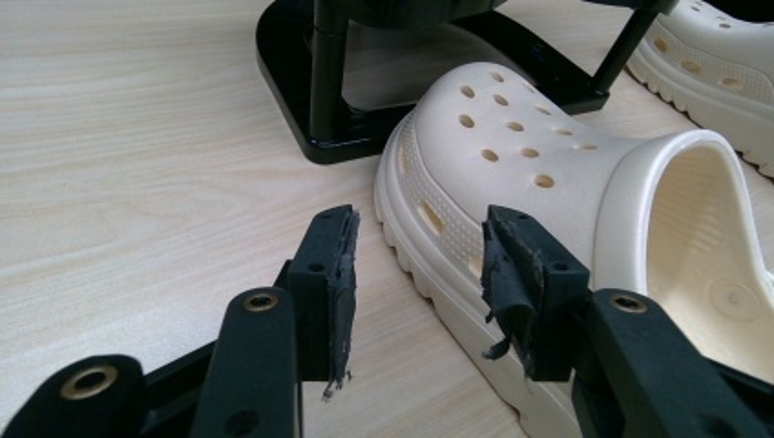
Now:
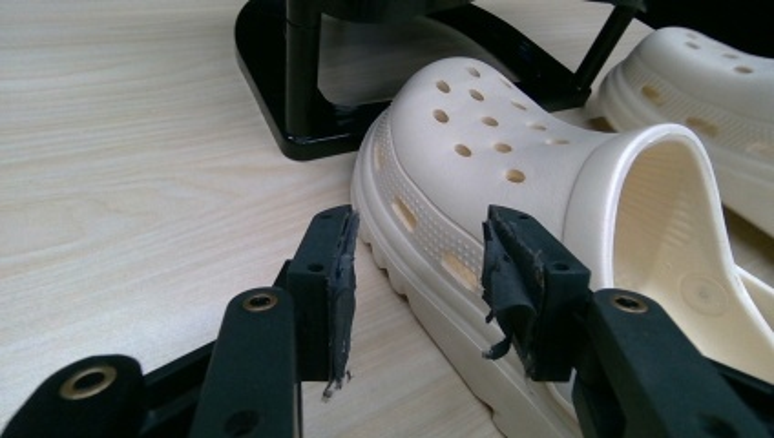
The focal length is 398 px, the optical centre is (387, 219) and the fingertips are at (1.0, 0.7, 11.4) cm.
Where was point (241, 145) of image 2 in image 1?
[266, 148]
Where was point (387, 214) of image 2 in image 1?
[413, 218]
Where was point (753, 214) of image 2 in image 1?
out of view
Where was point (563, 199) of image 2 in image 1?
[594, 205]
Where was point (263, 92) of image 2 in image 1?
[286, 96]
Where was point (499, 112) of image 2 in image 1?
[524, 117]
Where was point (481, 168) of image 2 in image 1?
[508, 173]
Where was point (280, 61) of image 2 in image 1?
[301, 65]
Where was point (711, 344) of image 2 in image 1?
[740, 349]
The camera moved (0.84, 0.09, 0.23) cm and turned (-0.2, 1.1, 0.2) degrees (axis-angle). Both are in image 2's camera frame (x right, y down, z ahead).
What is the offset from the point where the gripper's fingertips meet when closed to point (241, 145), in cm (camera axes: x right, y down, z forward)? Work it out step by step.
Same point in image 1: (266, 148)
Lens distortion: small
Corrected for the turn = (266, 148) rotated by (0.2, -1.1, -0.2) degrees = (257, 147)
Disparity in x = 257 − 241 = 16 px
Pixels from centre = 257 − 387 = -130 px
Depth = (focal length × move right − pixels from centre × move ahead) / disparity = (398 × 0.84 − (-130) × 0.23) / 16 = (334.32 − (-29.9)) / 16 = 364.22 / 16 = 22.8 cm
Right of the camera = (x − centre x) × depth / focal length = (241 − 387) × 22.8 / 398 = -8.4 cm
Down from the camera = (y − centre y) × depth / focal length = (145 − 219) × 22.8 / 398 = -4.2 cm
Offset = (right, down, depth) − fingertips = (-8.4, -4.2, 22.8) − (1.0, 0.7, 11.4) = (-9.4, -4.9, 11.4) cm
Between the fingers? no
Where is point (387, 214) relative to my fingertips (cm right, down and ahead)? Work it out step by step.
Same point in image 1: (413, 218)
Lens distortion: small
Corrected for the turn = (413, 218) rotated by (0.2, -1.1, -0.2) degrees = (405, 217)
Disparity in x = 405 − 387 = 18 px
Pixels from centre = 405 − 387 = 18 px
Depth = (focal length × move right − pixels from centre × move ahead) / disparity = (398 × 0.84 − 18 × 0.23) / 18 = (334.32 − 4.14) / 18 = 330.18 / 18 = 18.3 cm
Right of the camera = (x − centre x) × depth / focal length = (387 − 387) × 18.3 / 398 = 0.0 cm
Down from the camera = (y − centre y) × depth / focal length = (214 − 219) × 18.3 / 398 = -0.2 cm
Offset = (right, down, depth) − fingertips = (0.0, -0.2, 18.3) − (1.0, 0.7, 11.4) = (-1.0, -0.9, 6.9) cm
Between the fingers? no
